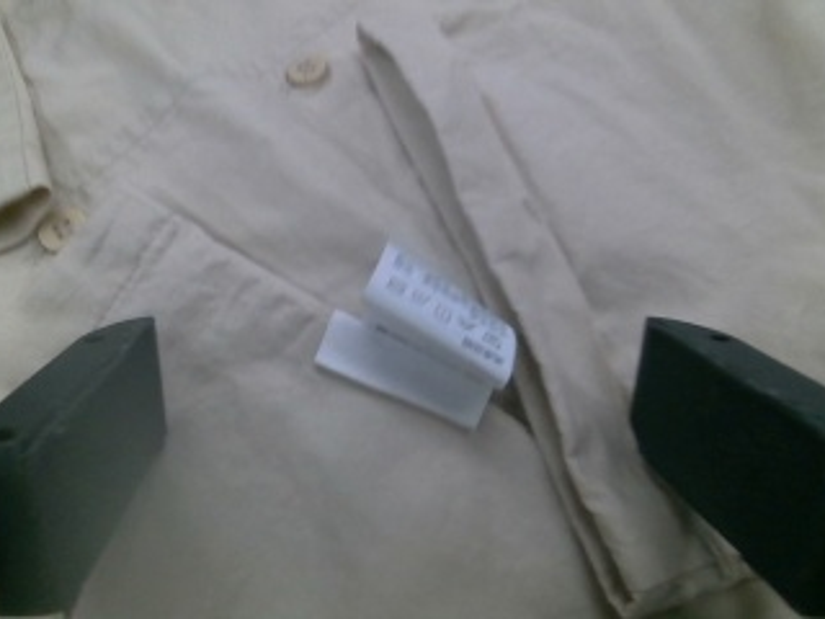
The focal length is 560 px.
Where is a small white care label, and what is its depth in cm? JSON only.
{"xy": [429, 346], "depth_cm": 9.5}
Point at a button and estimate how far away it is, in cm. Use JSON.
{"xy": [65, 220], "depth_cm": 11.8}
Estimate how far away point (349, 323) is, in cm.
10.5
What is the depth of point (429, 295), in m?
0.093
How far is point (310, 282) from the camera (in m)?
0.110
